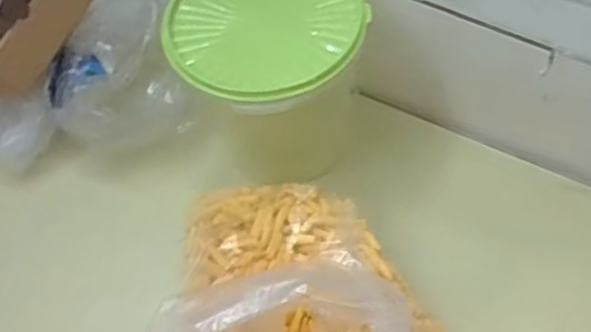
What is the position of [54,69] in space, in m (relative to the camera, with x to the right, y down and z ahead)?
(-0.287, -0.112, 0.824)

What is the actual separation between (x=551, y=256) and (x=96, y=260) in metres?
0.583

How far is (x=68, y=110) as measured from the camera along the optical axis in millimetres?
795

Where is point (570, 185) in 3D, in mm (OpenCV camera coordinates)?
(337, 24, 733)

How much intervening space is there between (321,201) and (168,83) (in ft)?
0.850

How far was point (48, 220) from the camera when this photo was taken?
2.821 ft

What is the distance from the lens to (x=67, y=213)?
0.863 metres

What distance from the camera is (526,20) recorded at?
63.9 centimetres

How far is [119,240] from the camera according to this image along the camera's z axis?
2.854 ft

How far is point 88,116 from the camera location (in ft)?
2.602

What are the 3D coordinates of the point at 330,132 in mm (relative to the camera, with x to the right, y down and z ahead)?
(47, -39, 790)

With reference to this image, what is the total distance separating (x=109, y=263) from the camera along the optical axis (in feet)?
2.831

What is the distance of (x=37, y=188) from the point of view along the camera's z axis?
863 millimetres

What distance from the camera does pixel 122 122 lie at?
32.23 inches
